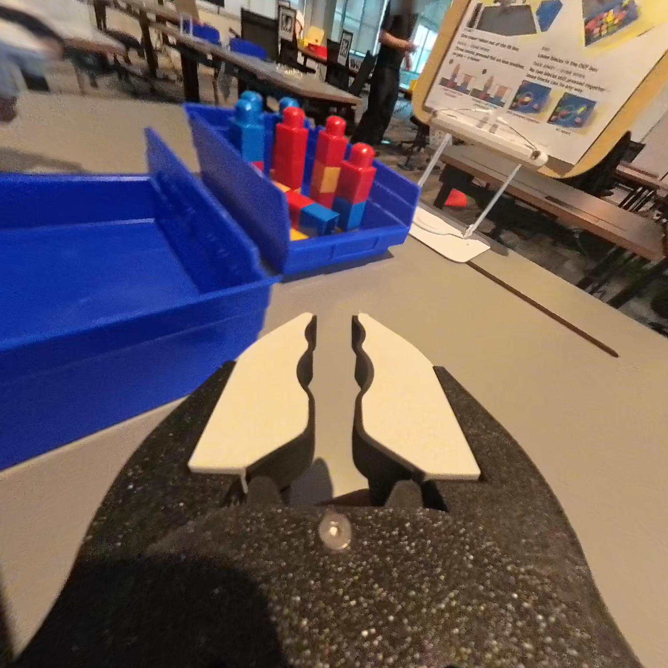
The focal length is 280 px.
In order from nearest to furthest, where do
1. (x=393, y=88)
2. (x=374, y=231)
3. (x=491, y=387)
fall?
(x=491, y=387)
(x=374, y=231)
(x=393, y=88)

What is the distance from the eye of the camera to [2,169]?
360 mm

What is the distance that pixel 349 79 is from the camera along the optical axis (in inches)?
156.06

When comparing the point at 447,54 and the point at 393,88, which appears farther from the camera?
the point at 393,88

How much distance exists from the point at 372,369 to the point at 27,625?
19.7cm

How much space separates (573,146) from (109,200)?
0.629 meters

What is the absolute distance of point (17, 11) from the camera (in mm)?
269

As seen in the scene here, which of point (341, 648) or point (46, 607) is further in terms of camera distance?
point (46, 607)

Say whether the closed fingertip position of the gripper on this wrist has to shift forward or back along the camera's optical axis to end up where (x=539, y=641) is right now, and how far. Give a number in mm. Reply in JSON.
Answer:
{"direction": "back", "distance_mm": 105}

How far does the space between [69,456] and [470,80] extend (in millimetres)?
704

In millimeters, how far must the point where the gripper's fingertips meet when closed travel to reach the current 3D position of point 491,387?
241

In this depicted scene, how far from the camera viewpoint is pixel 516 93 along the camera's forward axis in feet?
1.445

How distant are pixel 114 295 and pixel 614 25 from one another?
0.687 m

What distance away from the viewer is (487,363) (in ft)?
1.069

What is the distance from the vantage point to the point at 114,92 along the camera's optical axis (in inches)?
126.27

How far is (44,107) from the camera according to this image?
1.715 ft

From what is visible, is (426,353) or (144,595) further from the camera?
(426,353)

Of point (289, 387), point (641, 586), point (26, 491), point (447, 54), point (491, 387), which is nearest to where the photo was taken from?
point (289, 387)

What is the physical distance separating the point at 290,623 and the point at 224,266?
8.98 inches

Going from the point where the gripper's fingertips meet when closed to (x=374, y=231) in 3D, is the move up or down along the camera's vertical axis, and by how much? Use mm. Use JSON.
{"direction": "up", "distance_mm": 123}

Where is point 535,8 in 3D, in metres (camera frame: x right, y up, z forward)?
(0.292, 0.471, 0.405)

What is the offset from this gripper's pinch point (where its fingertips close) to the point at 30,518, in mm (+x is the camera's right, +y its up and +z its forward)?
(-163, -110, 8)

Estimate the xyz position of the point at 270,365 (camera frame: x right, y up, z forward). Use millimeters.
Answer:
(-20, -10, 90)

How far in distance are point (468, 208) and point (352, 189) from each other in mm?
3584

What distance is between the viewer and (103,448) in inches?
7.10

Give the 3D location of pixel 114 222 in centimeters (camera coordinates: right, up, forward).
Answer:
(-26.2, 13.3, 33.6)

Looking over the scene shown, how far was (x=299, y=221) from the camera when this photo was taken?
1.147 ft
